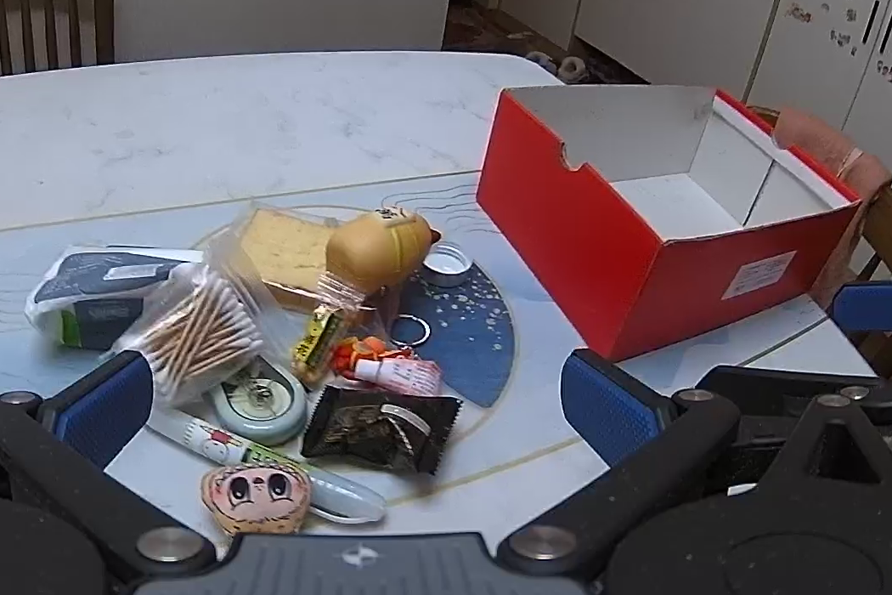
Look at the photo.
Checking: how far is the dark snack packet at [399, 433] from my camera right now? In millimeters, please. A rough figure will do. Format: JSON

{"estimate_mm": 317}

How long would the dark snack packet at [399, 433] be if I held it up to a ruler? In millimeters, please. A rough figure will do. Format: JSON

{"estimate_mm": 78}

